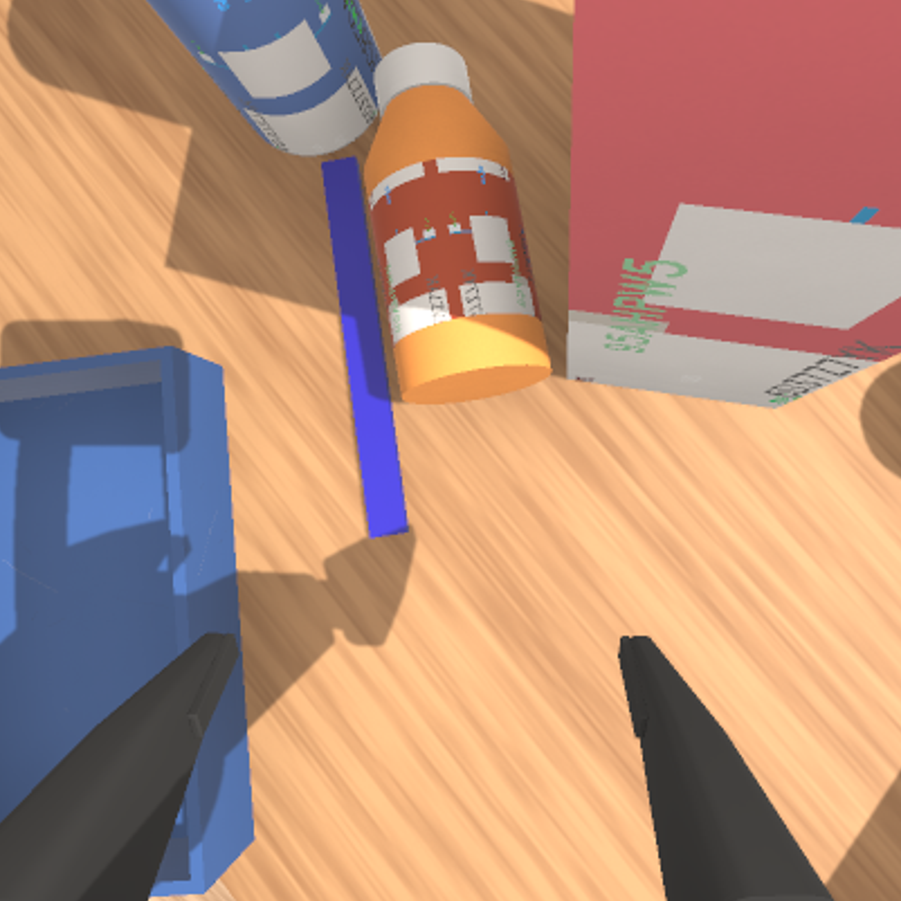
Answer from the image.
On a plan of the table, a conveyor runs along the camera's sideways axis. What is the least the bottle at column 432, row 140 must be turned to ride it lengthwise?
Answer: about 80 deg
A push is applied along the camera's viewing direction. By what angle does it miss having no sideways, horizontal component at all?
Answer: about 11 deg
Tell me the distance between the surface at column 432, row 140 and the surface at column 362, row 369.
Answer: about 8 cm
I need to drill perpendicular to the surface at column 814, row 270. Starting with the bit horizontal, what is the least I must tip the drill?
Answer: about 0 deg
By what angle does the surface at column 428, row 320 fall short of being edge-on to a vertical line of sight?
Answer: about 69 deg
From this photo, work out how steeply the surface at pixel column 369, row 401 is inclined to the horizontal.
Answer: about 0 deg
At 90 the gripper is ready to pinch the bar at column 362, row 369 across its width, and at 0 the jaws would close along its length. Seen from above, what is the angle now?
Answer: about 81 deg
